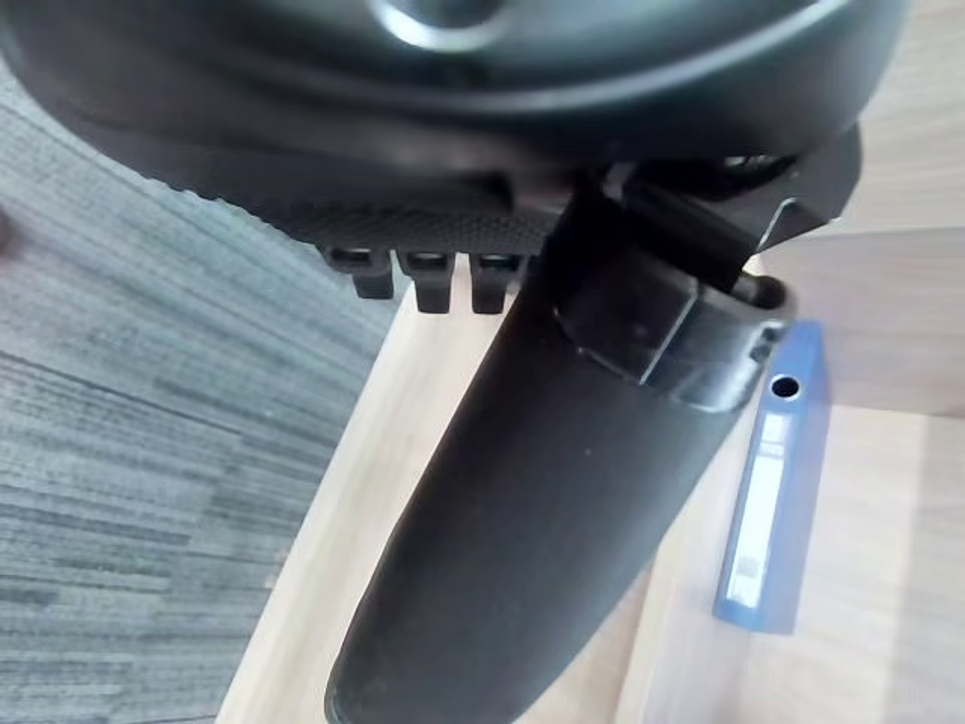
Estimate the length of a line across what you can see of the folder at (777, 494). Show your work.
Actual size ≈ 30.5 cm
Edges: (751, 629), (812, 321)
Size in the image = √((812 - 751)² + (629 - 321)²) = 314 px
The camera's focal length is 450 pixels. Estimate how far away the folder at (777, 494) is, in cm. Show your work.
Distance from the camera = focal length × actual size / size in the image = 450 × 30.5 / 314 = 43.7 cm
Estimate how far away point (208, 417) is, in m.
0.511
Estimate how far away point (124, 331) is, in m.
0.450
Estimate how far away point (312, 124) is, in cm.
4.3
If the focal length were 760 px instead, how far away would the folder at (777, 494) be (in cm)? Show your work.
Distance from the camera = focal length × actual size / size in the image = 760 × 30.5 / 314 = 73.8 cm
